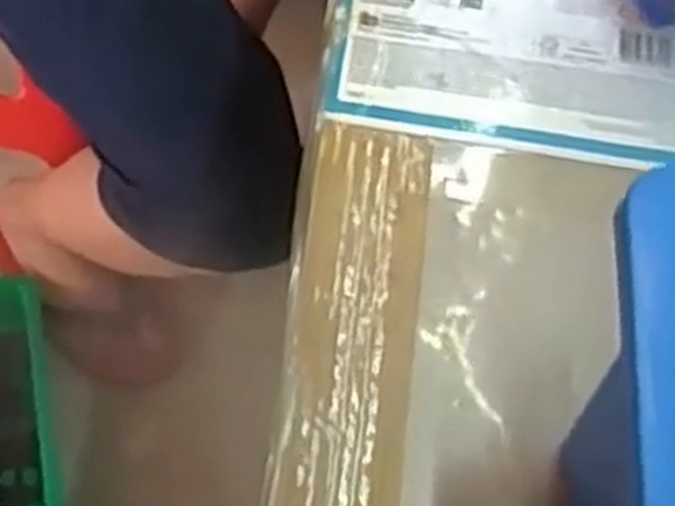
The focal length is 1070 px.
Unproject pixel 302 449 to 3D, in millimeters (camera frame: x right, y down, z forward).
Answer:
(-12, 61, 334)

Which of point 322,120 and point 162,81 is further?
point 162,81

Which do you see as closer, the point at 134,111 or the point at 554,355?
the point at 554,355

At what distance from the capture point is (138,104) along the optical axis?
710 millimetres

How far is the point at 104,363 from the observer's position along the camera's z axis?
3.607 ft

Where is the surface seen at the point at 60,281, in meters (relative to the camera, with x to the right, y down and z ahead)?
(-0.291, 0.030, 1.098)

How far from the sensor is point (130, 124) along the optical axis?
70.9cm

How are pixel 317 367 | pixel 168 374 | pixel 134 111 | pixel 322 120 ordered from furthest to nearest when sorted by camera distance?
pixel 168 374
pixel 134 111
pixel 322 120
pixel 317 367

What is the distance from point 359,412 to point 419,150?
0.108m

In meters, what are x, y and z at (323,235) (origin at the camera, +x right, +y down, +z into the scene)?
(-0.006, -0.006, 0.380)

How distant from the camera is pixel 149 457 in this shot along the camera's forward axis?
42.16 inches

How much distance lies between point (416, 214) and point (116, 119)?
14.69 inches

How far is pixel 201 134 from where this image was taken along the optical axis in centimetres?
71.7

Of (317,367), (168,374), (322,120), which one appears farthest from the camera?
(168,374)

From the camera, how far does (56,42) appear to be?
70.3 cm

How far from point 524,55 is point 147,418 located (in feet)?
2.454

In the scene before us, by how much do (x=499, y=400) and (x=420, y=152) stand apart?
9.8cm

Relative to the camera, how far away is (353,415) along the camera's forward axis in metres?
0.343

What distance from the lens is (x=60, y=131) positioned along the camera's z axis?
99.3cm

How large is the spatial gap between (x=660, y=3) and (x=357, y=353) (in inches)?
7.70

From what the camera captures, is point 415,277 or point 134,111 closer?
point 415,277

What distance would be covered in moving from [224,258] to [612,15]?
353 millimetres

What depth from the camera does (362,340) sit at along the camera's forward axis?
0.358m
